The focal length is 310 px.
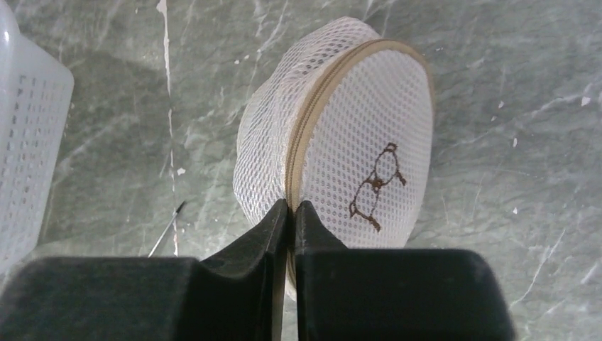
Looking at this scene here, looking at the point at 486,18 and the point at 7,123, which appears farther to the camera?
the point at 486,18

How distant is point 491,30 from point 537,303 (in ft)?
0.89

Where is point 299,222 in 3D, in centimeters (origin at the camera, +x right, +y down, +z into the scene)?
(-0.2, 1.9, 11.0)

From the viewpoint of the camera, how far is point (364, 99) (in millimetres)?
158

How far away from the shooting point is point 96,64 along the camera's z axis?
30.4cm

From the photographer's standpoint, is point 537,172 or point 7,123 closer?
point 7,123

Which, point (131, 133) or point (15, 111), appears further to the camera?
point (131, 133)

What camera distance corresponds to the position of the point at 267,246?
87mm

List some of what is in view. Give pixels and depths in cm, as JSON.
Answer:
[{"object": "laundry bag", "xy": [356, 142], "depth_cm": 16.2}]

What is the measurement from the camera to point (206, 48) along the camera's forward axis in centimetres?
29.9

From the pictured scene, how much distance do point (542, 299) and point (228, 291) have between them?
378 millimetres

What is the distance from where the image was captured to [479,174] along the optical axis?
298 mm

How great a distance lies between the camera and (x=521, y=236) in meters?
0.30

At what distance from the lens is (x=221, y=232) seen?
0.31 m

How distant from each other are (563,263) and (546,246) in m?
0.02

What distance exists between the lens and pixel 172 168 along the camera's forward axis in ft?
1.01

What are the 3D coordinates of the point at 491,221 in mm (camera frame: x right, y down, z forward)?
(182, 51, 301)

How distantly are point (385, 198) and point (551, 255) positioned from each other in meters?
0.23
